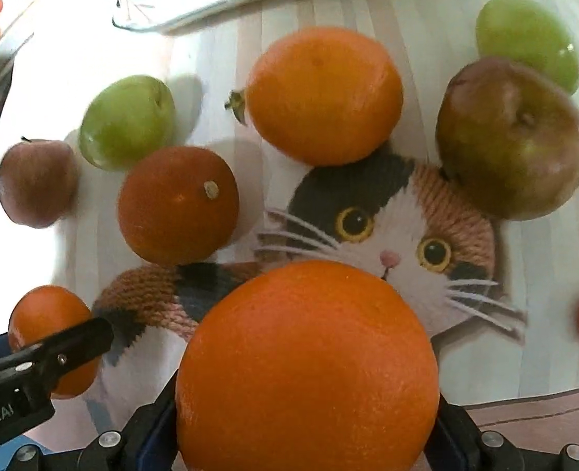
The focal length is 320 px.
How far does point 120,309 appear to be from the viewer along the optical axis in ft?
0.570

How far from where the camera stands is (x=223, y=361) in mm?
75

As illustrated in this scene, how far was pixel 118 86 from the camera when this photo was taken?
0.137 metres

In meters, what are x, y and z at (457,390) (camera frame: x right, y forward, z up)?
(0.078, 0.120, -0.069)

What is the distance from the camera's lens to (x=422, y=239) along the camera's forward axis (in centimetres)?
13.5

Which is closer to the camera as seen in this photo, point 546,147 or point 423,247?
point 546,147

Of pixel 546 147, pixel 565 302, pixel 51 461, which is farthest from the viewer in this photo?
pixel 565 302

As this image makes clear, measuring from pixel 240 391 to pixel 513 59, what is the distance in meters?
0.163

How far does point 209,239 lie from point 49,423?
9.87 inches

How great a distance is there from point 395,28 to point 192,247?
163 millimetres

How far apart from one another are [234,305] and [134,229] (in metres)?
0.065

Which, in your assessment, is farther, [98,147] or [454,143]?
[98,147]

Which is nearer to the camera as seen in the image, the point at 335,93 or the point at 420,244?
the point at 335,93

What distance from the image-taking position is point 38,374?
6.9 cm

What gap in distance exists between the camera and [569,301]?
11.0 centimetres

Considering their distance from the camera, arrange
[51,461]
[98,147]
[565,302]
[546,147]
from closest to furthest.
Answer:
[51,461]
[546,147]
[565,302]
[98,147]

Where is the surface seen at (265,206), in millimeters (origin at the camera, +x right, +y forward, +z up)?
(-12, 156, 14)

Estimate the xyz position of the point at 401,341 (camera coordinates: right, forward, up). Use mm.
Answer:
(28, 74, -26)

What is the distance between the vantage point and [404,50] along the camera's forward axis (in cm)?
14.9

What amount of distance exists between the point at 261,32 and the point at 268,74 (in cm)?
8.8

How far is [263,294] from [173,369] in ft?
0.369

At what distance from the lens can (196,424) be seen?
0.071 metres

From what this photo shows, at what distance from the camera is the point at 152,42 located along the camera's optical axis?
199 mm
